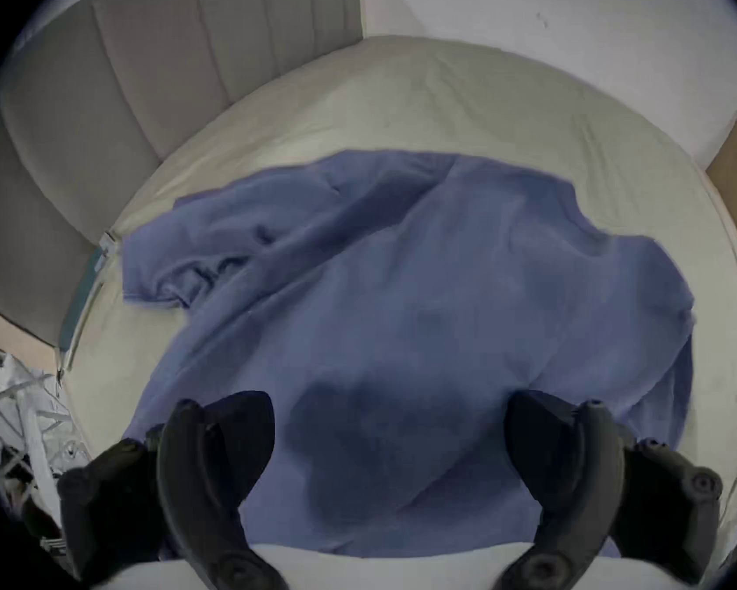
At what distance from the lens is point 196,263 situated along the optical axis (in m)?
0.185

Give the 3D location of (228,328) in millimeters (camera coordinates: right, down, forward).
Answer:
(-98, 24, 158)

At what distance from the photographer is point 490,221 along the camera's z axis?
6.59 inches

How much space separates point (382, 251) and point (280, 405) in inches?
4.81

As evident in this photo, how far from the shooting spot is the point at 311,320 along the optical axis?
0.157m

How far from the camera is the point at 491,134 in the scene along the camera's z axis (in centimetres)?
19.4

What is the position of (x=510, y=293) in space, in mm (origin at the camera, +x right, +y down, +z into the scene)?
(94, 0, 148)

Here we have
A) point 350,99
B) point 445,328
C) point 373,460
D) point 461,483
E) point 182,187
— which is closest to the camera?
point 461,483

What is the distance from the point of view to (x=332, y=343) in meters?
0.150

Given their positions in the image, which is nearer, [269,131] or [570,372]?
[570,372]

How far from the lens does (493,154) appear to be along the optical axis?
179 mm

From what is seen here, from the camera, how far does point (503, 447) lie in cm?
10.1

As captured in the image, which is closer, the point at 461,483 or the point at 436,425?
the point at 461,483

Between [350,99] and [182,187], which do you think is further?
[350,99]

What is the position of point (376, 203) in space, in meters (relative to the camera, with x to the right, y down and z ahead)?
(0.006, -0.072, 0.188)

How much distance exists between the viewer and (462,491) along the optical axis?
93 mm

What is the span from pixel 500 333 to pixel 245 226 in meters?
0.209

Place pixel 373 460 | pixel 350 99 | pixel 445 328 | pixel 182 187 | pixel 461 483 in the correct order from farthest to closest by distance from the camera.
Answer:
pixel 350 99
pixel 182 187
pixel 445 328
pixel 373 460
pixel 461 483

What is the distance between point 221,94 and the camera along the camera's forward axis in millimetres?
293

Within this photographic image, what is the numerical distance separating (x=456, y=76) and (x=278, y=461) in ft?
1.692

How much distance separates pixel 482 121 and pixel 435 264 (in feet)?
0.614

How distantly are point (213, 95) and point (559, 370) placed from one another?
22.62 inches

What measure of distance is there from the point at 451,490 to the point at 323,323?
0.390 feet
